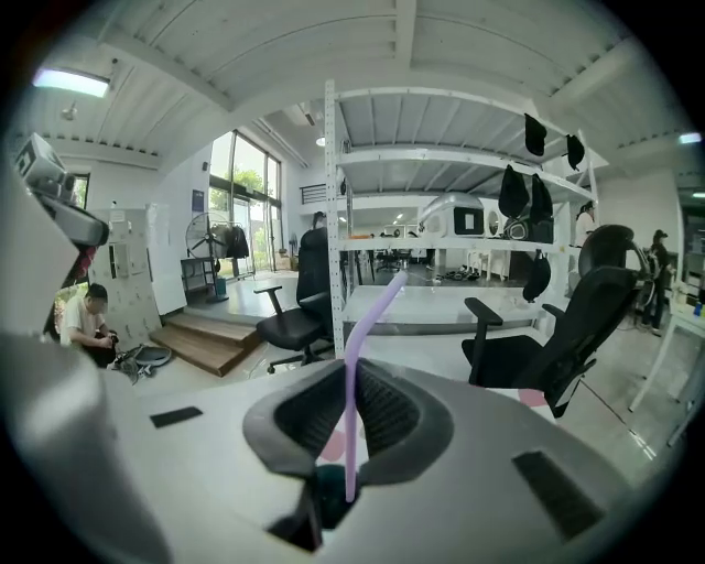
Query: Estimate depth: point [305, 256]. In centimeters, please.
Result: 140.6 cm
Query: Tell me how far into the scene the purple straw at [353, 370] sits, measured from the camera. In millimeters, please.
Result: 99 mm
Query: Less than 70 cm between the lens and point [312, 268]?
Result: no
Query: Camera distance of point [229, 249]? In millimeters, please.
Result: 3172 mm
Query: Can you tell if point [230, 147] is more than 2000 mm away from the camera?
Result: yes
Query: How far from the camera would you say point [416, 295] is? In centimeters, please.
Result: 108.6 cm
